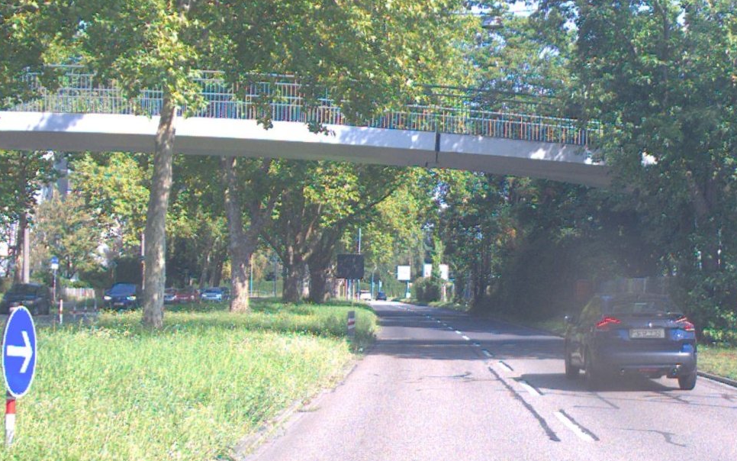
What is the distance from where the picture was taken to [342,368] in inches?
986

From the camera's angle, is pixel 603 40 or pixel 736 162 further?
pixel 603 40

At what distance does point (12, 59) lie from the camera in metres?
23.1

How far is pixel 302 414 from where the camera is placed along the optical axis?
16083 millimetres

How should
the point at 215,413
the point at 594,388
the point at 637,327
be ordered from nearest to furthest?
the point at 215,413
the point at 637,327
the point at 594,388

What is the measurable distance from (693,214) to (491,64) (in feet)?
147

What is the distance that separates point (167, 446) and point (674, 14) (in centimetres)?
1858

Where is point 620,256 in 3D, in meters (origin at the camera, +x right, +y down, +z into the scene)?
(11.50, 1.13, 55.49)

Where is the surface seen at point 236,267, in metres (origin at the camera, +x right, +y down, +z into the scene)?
(-5.05, 1.38, 48.33)

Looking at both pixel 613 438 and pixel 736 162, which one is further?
pixel 736 162

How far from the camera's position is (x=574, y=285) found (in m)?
52.9

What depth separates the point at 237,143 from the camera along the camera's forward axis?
34636 millimetres

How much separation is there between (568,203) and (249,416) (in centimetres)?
3936

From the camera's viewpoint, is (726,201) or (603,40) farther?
(603,40)

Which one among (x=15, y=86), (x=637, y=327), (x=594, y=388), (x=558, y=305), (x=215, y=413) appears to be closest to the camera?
(x=215, y=413)

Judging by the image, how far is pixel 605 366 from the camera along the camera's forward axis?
1886 cm

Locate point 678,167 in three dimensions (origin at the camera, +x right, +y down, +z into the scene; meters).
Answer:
(7.11, -1.39, 27.84)

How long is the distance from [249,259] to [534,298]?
16.3 meters

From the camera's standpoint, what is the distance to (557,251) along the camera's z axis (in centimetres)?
5451

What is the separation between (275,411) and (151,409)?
91.0 inches

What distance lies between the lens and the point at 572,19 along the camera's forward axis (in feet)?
97.8

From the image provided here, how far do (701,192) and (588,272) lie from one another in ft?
86.7

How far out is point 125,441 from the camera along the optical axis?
31.4 ft
